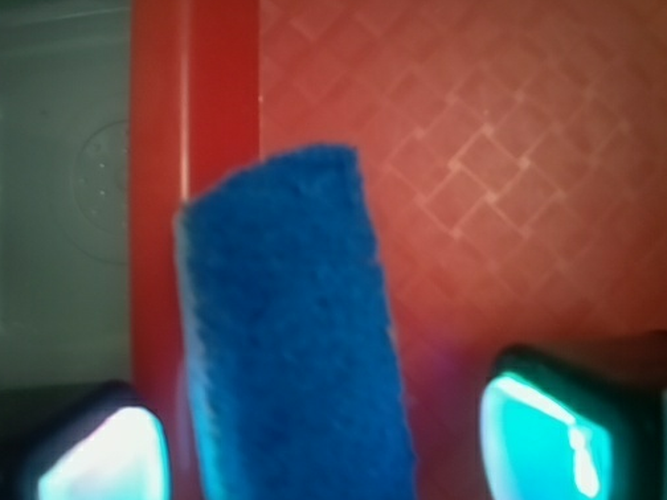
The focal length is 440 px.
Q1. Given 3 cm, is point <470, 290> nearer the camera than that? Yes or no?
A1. No.

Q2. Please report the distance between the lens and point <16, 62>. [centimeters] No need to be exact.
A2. 15 cm.

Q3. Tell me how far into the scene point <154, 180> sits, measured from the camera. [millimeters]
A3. 62 mm.

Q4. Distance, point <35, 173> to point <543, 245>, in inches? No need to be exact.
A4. 6 in.

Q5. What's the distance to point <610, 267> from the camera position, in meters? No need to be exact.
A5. 0.07 m.

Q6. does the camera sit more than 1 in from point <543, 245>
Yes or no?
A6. Yes.

